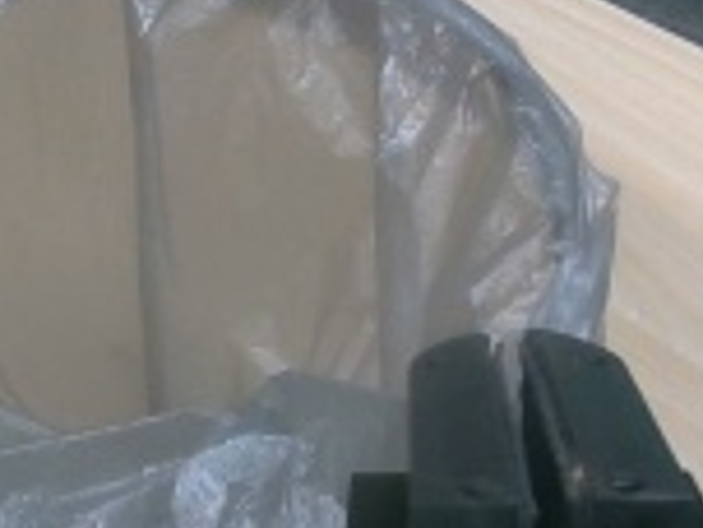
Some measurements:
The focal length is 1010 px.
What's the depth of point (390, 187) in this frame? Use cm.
15.8
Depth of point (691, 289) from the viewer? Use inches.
12.5
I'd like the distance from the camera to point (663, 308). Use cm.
31.4
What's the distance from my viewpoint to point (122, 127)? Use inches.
7.2
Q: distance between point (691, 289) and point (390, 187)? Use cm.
19.0
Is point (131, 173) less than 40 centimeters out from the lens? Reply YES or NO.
YES
